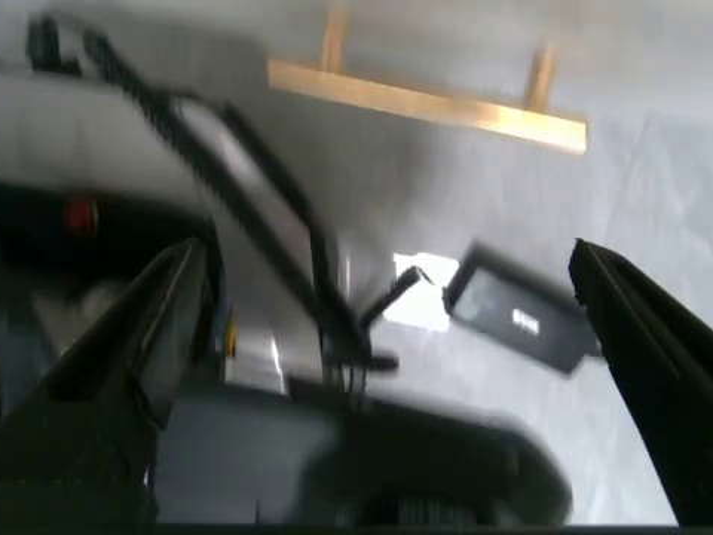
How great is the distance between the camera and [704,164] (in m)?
0.63

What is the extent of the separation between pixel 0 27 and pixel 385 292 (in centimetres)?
65.2

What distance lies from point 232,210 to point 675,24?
57.5cm

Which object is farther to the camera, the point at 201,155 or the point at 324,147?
the point at 324,147

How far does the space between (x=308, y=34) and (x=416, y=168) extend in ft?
0.74

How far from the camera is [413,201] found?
2.270ft

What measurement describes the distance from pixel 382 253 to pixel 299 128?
0.22 meters

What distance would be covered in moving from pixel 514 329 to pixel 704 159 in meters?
0.34

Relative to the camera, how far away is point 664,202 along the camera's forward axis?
2.154 feet

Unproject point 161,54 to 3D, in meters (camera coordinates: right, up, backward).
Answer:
(-0.268, 0.292, -0.656)

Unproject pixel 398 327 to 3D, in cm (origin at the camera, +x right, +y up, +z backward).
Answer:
(6.5, -9.5, -75.8)

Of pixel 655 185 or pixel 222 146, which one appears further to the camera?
pixel 655 185

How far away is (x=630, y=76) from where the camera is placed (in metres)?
0.61

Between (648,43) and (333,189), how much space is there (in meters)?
0.44

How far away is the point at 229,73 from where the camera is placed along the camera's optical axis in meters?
0.66

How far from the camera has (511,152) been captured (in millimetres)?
654

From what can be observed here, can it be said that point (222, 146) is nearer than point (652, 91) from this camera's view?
Yes

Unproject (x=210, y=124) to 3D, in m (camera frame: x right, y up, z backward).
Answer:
(-0.134, 0.131, -0.441)

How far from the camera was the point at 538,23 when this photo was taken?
598 mm

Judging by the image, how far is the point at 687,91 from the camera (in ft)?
1.99

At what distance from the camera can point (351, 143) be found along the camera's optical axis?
67.2 centimetres
